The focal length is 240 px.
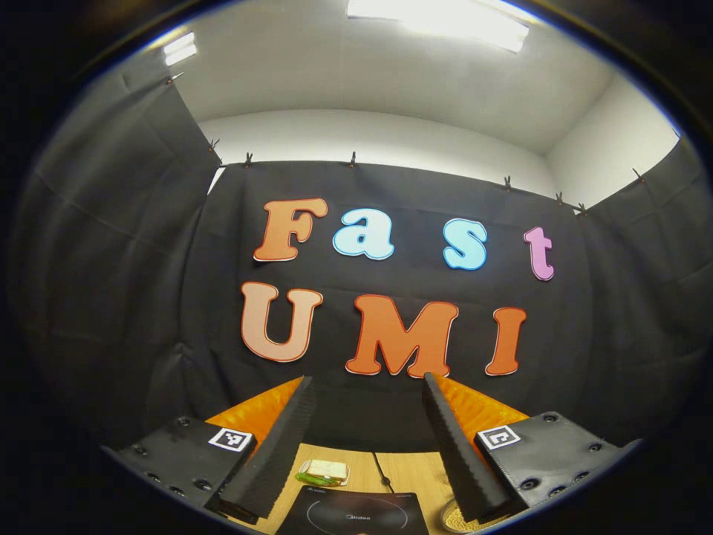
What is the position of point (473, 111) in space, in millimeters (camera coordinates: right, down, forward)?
(1091, -1679, 1537)

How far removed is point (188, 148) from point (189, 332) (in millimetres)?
895

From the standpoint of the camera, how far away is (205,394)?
617mm

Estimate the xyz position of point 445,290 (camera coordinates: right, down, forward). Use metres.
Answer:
(0.293, 0.088, 0.734)

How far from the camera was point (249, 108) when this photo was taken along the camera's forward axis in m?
1.781

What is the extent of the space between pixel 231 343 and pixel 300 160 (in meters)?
0.970

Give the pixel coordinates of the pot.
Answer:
(455,519)

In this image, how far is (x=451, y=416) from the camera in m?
0.085

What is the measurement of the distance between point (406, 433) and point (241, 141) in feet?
8.558

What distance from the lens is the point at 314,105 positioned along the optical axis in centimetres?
179.4

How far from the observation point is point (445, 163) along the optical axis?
1.604 meters

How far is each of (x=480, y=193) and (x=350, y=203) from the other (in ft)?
1.860

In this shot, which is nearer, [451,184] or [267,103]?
[451,184]

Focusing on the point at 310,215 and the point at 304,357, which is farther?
the point at 310,215

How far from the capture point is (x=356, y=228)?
83.8 cm

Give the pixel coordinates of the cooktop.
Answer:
[351, 516]

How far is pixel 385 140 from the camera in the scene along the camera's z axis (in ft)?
5.518

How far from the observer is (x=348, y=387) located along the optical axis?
0.653 m
